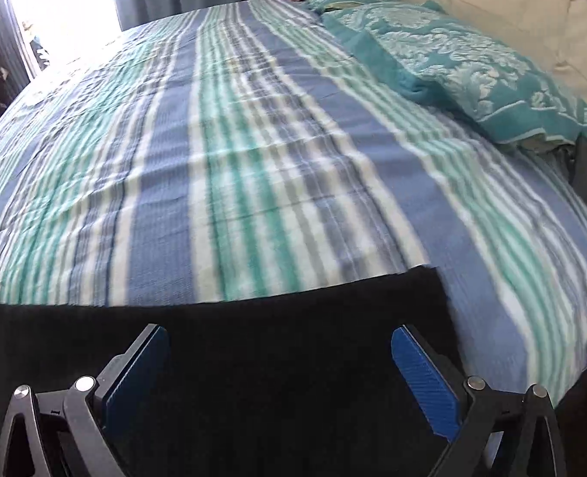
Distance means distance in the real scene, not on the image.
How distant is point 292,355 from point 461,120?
0.365 m

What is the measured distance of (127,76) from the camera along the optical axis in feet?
1.457

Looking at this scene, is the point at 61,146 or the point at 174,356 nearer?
the point at 174,356

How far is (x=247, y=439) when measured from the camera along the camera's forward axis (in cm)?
10.5

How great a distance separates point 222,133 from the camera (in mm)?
266

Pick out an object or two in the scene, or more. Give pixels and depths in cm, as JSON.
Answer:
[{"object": "teal pillow", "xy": [447, 57], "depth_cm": 24.8}, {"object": "bed", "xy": [231, 169], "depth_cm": 22.5}]

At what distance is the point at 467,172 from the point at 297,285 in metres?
0.211

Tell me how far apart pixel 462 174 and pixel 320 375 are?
228 millimetres

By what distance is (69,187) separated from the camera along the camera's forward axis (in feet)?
0.749

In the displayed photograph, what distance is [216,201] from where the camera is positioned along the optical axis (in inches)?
7.92

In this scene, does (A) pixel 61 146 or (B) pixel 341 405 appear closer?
(B) pixel 341 405

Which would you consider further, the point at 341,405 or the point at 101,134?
the point at 101,134

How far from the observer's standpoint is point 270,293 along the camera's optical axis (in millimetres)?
157

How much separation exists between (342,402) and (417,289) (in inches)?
3.03

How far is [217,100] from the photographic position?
0.316 m

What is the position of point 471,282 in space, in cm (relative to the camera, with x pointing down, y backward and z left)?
(2.9, -15.7, -12.7)

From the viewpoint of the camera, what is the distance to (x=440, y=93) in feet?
0.910

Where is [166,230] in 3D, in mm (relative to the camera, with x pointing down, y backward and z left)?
(-7, -186, 96)
